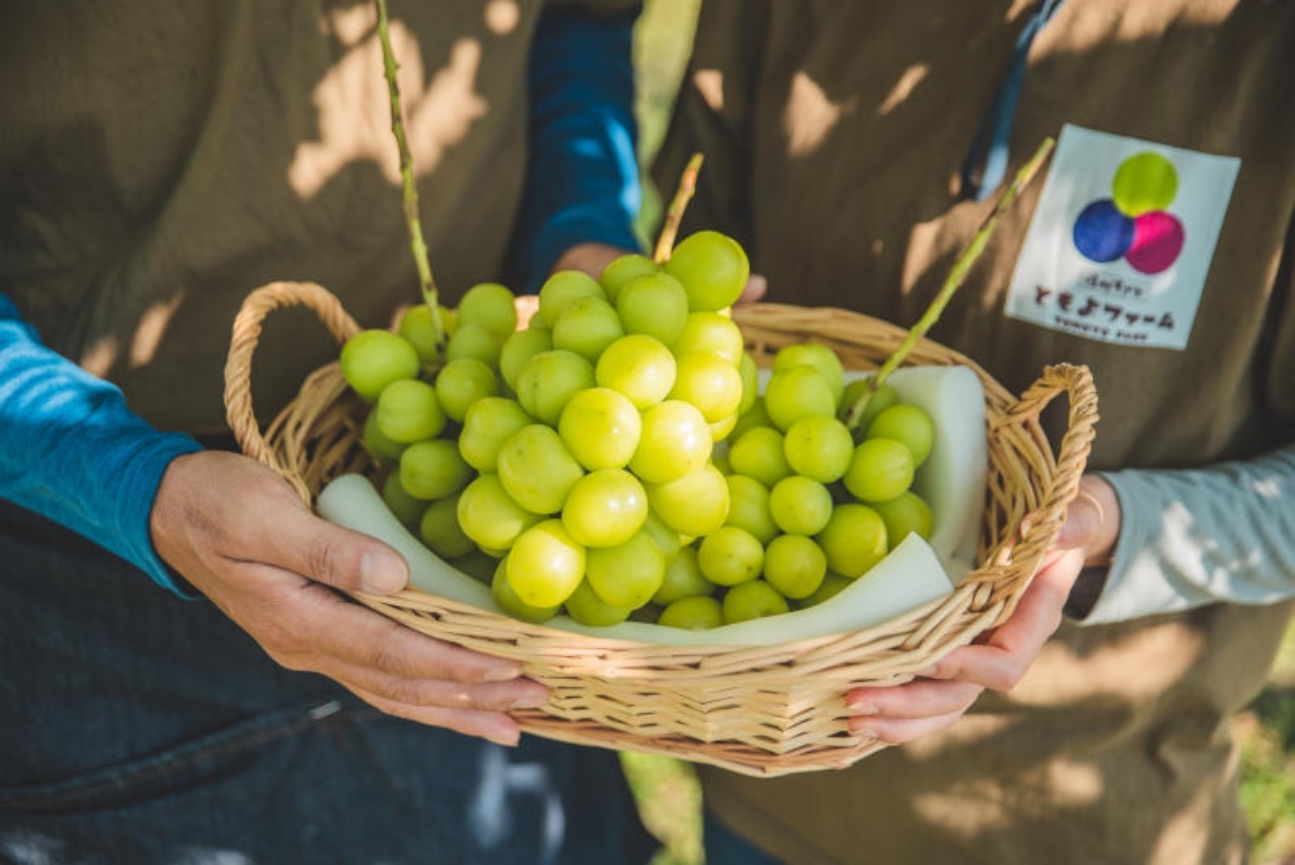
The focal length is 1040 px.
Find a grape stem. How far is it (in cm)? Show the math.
Pixel: (949, 284)
Edge pixels: (849, 426), (1049, 138)
Size in pixels = √((1049 − 849)² + (426 − 138)²) = 351 px
Actual size ≈ 16.2 cm
Depth = focal length × actual size / size in pixels = 1040 × 16.2 / 351 = 48.0 cm
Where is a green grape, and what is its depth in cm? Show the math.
Pixel: (538, 468)
Edge pixels: (520, 431), (557, 511)
Size in pixels = √((557 − 520)² + (511 − 431)²) = 88 px
Actual size ≈ 3.7 cm
Depth = focal length × actual size / size in pixels = 1040 × 3.7 / 88 = 43.7 cm
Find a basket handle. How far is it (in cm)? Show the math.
Pixel: (1064, 464)
Edge pixels: (996, 626), (1074, 366)
Size in pixels = √((1074 − 996)² + (626 − 366)²) = 271 px
Actual size ≈ 11.3 cm
Depth = focal length × actual size / size in pixels = 1040 × 11.3 / 271 = 43.4 cm
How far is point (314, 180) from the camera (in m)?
0.547
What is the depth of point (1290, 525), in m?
0.507
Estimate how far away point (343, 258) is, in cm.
57.5
